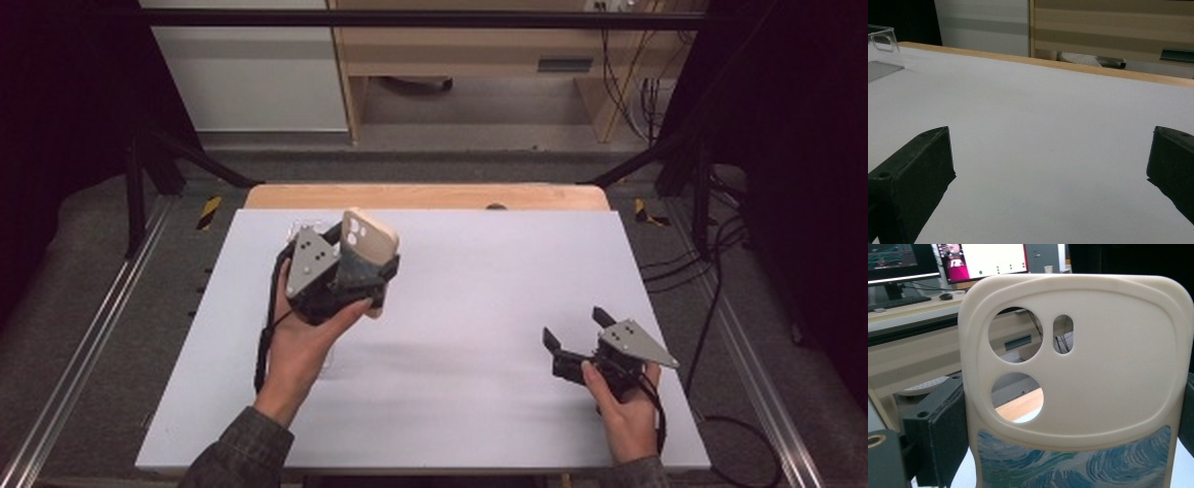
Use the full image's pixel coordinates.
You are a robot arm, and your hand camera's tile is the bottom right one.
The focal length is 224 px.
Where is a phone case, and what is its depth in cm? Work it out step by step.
Position in the image: (1098, 368)
Endpoints: (964, 382), (1185, 382)
Size in the image = 1185 - 964 = 221 px
Physical size: about 8.0 cm
Depth = focal length * physical size / size in the image = 224 * 8.0 / 221 = 8.1 cm
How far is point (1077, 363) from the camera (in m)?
0.077
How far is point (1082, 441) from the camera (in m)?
0.081
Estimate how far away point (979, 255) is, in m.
1.604
